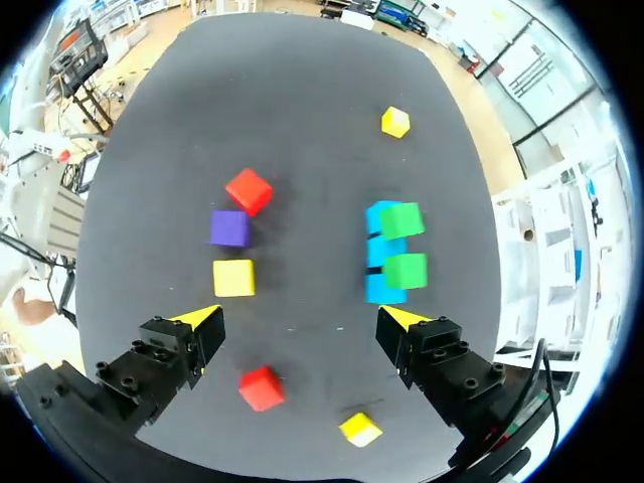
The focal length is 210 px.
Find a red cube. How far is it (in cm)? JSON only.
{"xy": [252, 191], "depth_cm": 18.3}
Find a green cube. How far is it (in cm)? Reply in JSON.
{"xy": [406, 271], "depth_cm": 16.4}
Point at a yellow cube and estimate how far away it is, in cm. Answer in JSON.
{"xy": [233, 276], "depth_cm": 16.5}
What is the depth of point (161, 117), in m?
0.214
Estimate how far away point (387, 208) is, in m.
0.183
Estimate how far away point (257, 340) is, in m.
0.184
